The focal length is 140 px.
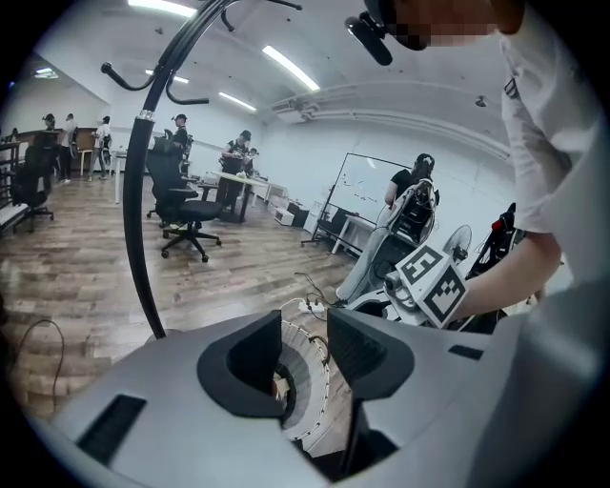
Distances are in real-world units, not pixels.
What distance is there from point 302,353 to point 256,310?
57.6 centimetres

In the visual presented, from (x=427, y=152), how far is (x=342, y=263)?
2672 mm

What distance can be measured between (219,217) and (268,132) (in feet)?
15.80

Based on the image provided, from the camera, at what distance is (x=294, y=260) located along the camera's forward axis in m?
1.91

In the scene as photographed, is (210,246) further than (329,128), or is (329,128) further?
(329,128)

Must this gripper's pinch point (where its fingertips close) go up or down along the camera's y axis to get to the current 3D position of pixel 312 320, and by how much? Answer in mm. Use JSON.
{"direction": "down", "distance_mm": 597}

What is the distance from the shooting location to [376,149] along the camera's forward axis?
2.54 m

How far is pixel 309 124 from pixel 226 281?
4655 millimetres

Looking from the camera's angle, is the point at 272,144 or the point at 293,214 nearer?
the point at 293,214

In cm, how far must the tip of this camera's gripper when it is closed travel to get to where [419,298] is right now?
10.7

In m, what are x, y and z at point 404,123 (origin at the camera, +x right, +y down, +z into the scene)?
(1.764, -2.082, 1.810)

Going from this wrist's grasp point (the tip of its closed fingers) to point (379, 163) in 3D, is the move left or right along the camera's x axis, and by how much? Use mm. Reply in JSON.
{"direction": "right", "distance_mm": 1073}

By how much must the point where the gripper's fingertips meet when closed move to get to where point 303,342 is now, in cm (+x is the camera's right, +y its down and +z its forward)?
(-1.3, 37.6, 42.3)

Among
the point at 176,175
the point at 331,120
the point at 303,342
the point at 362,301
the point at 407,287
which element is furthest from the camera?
the point at 331,120

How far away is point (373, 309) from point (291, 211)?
10.994ft

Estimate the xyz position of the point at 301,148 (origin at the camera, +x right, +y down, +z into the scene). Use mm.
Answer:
(-88, -2728, 3802)

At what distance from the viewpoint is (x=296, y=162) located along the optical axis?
3914mm

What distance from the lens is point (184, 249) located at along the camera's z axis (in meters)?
1.23

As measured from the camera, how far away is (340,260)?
2.51 m

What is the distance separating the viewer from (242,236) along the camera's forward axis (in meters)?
1.99

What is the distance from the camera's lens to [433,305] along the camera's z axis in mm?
111

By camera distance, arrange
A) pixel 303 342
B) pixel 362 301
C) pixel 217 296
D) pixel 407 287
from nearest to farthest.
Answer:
pixel 407 287 < pixel 362 301 < pixel 303 342 < pixel 217 296

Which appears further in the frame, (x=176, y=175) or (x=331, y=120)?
(x=331, y=120)

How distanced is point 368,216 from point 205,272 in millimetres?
2075

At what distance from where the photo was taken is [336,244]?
2.64m

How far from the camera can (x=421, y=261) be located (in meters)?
0.15

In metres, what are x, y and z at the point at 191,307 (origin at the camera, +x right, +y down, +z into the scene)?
(-0.761, 0.447, 0.769)
